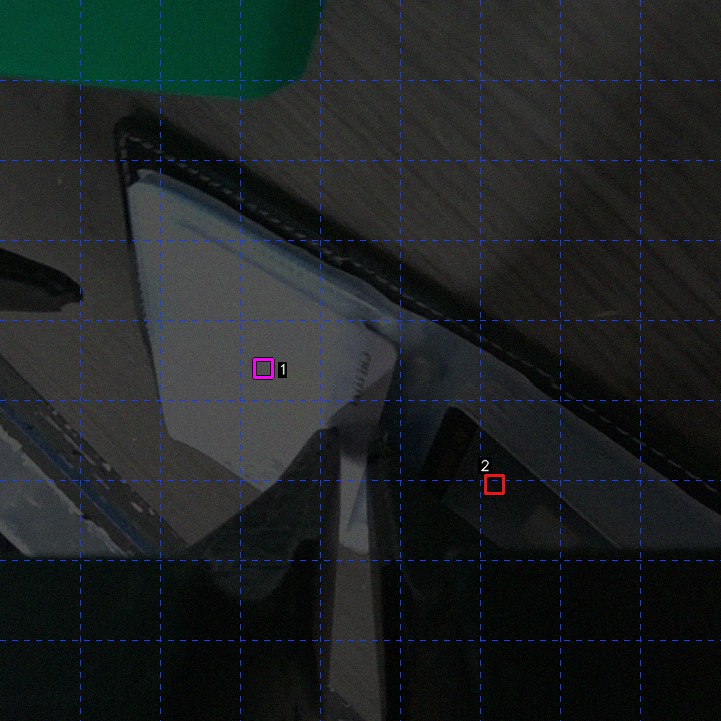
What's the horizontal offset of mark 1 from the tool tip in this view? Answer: Left: 0.019 m
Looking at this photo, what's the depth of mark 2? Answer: Roughly 0.114 m
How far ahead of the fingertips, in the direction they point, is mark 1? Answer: Roughly 0.011 m
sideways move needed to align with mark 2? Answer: Right: 0.026 m
